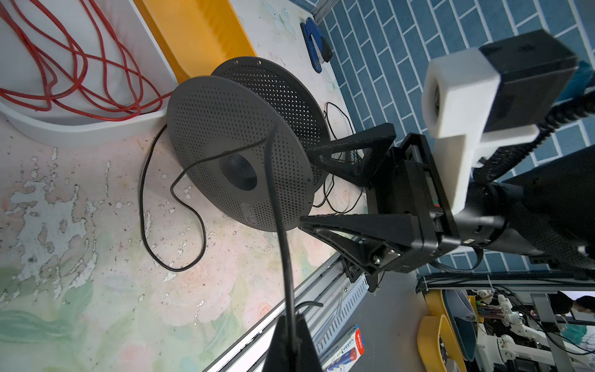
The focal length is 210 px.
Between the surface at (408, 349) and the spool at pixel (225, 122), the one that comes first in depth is the spool at pixel (225, 122).
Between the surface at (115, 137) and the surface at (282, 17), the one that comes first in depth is the surface at (115, 137).
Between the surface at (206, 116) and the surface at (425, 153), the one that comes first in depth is the surface at (425, 153).
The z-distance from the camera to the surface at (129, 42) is twenty-eight centimetres.
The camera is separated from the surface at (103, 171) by twenty-five centimetres.
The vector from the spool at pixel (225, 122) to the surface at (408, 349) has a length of seventy-seven centimetres.
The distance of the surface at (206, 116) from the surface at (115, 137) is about thirteen centimetres.
